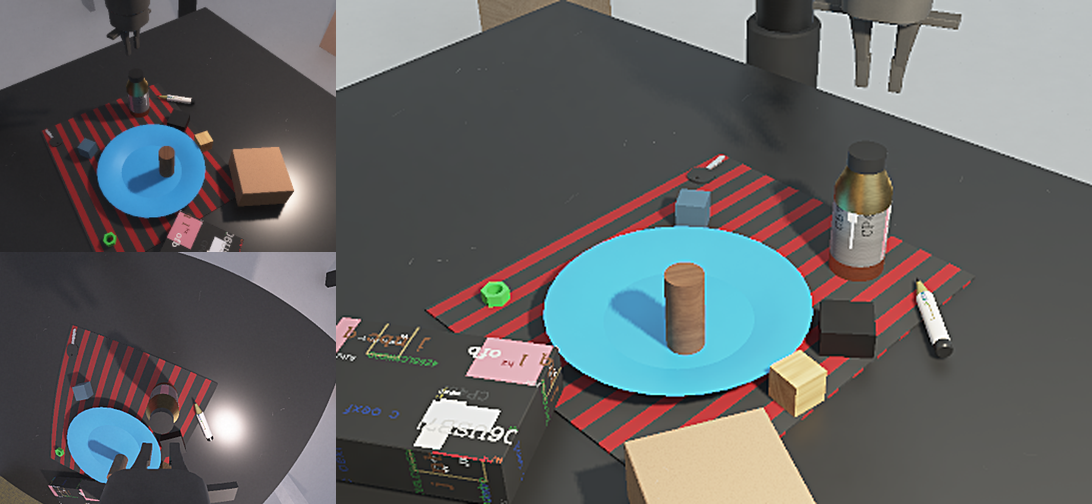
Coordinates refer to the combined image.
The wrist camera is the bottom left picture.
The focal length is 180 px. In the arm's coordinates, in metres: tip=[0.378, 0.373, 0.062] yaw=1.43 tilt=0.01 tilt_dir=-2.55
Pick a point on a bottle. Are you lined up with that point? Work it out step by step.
Bottle: pixel (162, 408)
Where the gripper would land: (162, 420)
Error right in the picture ≈ -0.001 m
Error up in the picture ≈ 0.011 m
Picture right, in the arm's axes = (cos(yaw), sin(yaw)) = (cos(1.43), sin(1.43)) = (0.140, 0.990)
Picture up, in the arm's axes = (-sin(yaw), cos(yaw)) = (-0.990, 0.140)
Move = error right × picture right + error up × picture up = -0.001 × (0.140, 0.990) + 0.011 × (-0.990, 0.140) = (-0.011, 0.001) m
Goal = tip + move = (0.378, 0.373) + (-0.011, 0.001) = (0.367, 0.374) m
Distance to move = √((-0.011)² + 0.001²) = 0.011 m
Lined up (within 0.02 m)? 0.011 < 0.02, so yes
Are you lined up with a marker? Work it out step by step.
Marker: pixel (203, 423)
Where the gripper would land: (162, 420)
Error right in the picture ≈ 0.069 m
Error up in the picture ≈ -0.056 m
Picture right, in the arm's axes = (cos(yaw), sin(yaw)) = (cos(1.43), sin(1.43)) = (0.140, 0.990)
Picture up, in the arm's axes = (-sin(yaw), cos(yaw)) = (-0.990, 0.140)
Move = error right × picture right + error up × picture up = 0.069 × (0.140, 0.990) + (-0.056) × (-0.990, 0.140) = (0.065, 0.060) m
Goal = tip + move = (0.378, 0.373) + (0.065, 0.060) = (0.443, 0.433) m
Distance to move = √(0.065² + 0.060²) = 0.088 m
Lined up (within 0.02 m)? 0.088 ≥ 0.02, so no
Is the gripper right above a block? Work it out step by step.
Block: pixel (172, 438)
Where the gripper would land: (162, 420)
Error right in the picture ≈ 0.010 m
Error up in the picture ≈ -0.080 m
Picture right, in the arm's axes = (cos(yaw), sin(yaw)) = (cos(1.43), sin(1.43)) = (0.140, 0.990)
Picture up, in the arm's axes = (-sin(yaw), cos(yaw)) = (-0.990, 0.140)
Move = error right × picture right + error up × picture up = 0.010 × (0.140, 0.990) + (-0.080) × (-0.990, 0.140) = (0.081, -0.001) m
Goal = tip + move = (0.378, 0.373) + (0.081, -0.001) = (0.459, 0.372) m
Distance to move = √(0.081² + (-0.001)²) = 0.081 m
Lined up (within 0.02 m)? 0.081 ≥ 0.02, so no
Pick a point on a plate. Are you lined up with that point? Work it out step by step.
Plate: pixel (108, 440)
Where the gripper would land: (162, 420)
Error right in the picture ≈ -0.122 m
Error up in the picture ≈ -0.101 m
Picture right, in the arm's axes = (cos(yaw), sin(yaw)) = (cos(1.43), sin(1.43)) = (0.140, 0.990)
Picture up, in the arm's axes = (-sin(yaw), cos(yaw)) = (-0.990, 0.140)
Move = error right × picture right + error up × picture up = -0.122 × (0.140, 0.990) + (-0.101) × (-0.990, 0.140) = (0.083, -0.135) m
Goal = tip + move = (0.378, 0.373) + (0.083, -0.135) = (0.461, 0.238) m
Distance to move = √(0.083² + (-0.135)²) = 0.158 m
Lined up (within 0.02 m)? 0.158 ≥ 0.02, so no
